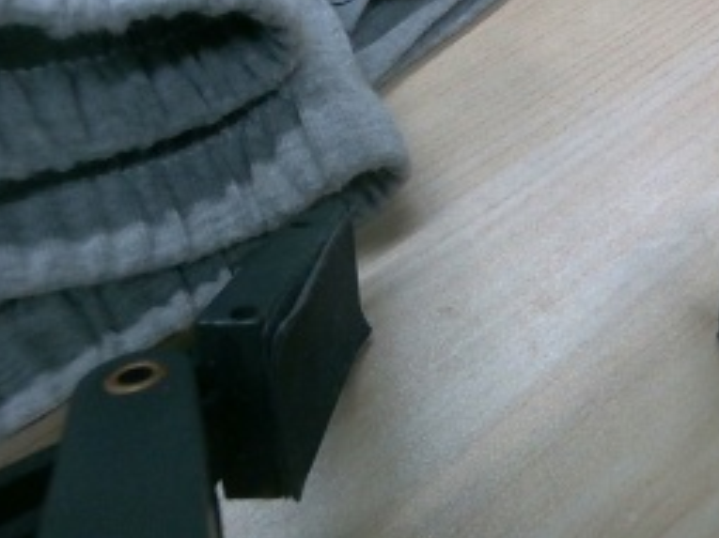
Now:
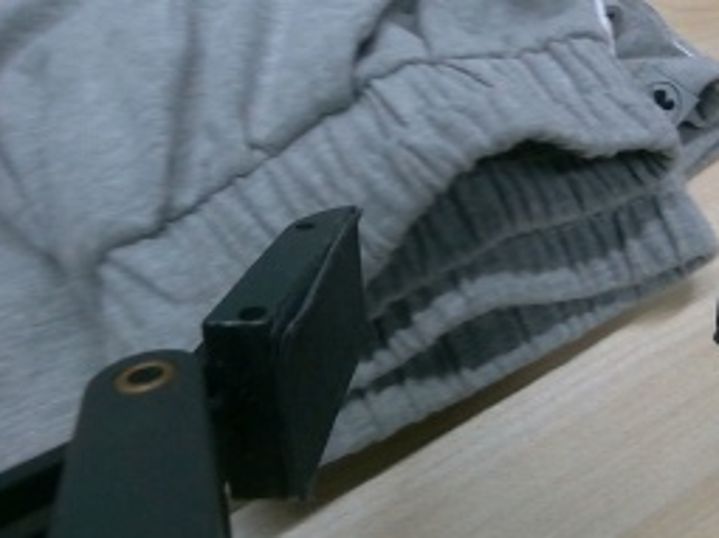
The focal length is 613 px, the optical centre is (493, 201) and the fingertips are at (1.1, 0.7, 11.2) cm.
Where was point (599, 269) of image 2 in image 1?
[210, 214]
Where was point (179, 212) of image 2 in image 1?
out of view
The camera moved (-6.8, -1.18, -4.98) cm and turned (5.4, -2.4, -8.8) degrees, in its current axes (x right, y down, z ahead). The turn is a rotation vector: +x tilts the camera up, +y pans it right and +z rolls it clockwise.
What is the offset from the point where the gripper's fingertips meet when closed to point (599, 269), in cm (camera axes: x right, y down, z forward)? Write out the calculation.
Match in image 1: (210, 214)
Lens distortion: small
Corrected for the turn = (210, 214) rotated by (-5.4, 2.4, 8.8) degrees = (237, 230)
Shift in x = 237 - 599 = -362 px
Pixels from centre = 237 - 493 = -256 px
Depth = (focal length · move right - pixels from centre · move ahead) / shift = (613 · (-6.8) - (-256) · (-4.98)) / (-362) = (-4168.4 - 1274.88) / (-362) = -5443.28 / (-362) = 15.0 cm
Right of the camera = (x - centre x) · depth / focal length = (599 - 493) · 15.0 / 613 = 2.6 cm
Down from the camera = (y - centre y) · depth / focal length = (269 - 201) · 15.0 / 613 = 1.7 cm
From the fingertips = (right, down, depth) - fingertips = (2.6, 1.7, 15.0) - (1.1, 0.7, 11.2) = (1.5, 1.0, 3.8) cm
Is that point where the fingertips would close? no
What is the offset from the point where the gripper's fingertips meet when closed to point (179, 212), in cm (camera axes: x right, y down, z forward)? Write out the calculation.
Match in image 1: out of view, so can't triangulate
Depth by eye ≈ 12.7 cm
Right of the camera = (x - centre x) · depth / focal length = (179 - 493) · 12.7 / 613 = -6.5 cm
Down from the camera = (y - centre y) · depth / focal length = (212 - 201) · 12.7 / 613 = 0.2 cm
From the fingertips = (right, down, depth) - fingertips = (-6.5, 0.2, 12.7) - (1.1, 0.7, 11.2) = (-7.6, -0.5, 1.5) cm
Is that point where the fingertips would close? no
